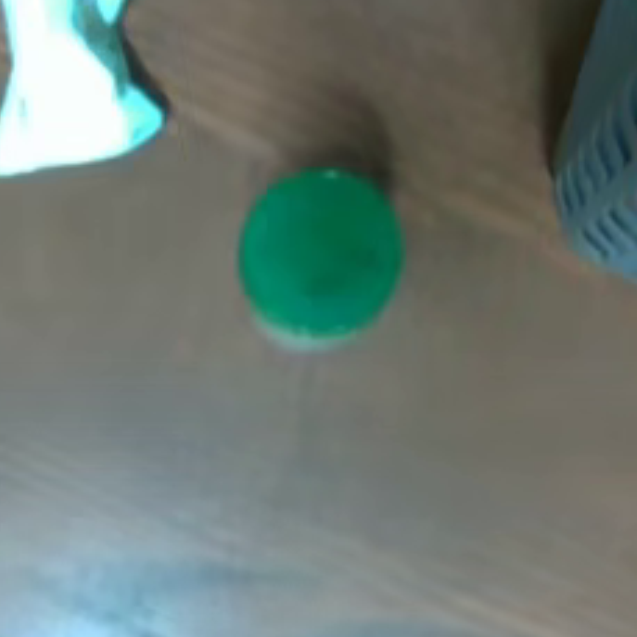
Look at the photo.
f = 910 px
how far away is the green-lidded jar from the camera in this shot
(in mm)
=> 360 mm
Judging by the image, how wide do you think the green-lidded jar is (mm)?
=> 65 mm
